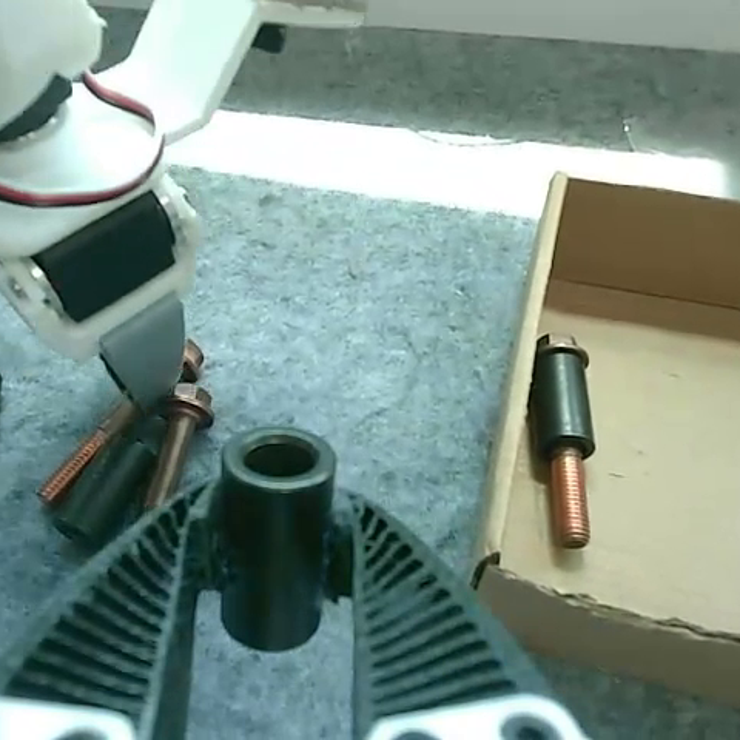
From the image, the width of the sleeve at <275, 554> is estimated at 2 centimeters.
The range from the camera to the sleeve at <275, 554> is 11 centimeters.
Tip to tip, the sleeve at <275, 554> measures about 4 centimeters.
The box at <512, 461> is at a depth of 18 centimeters.
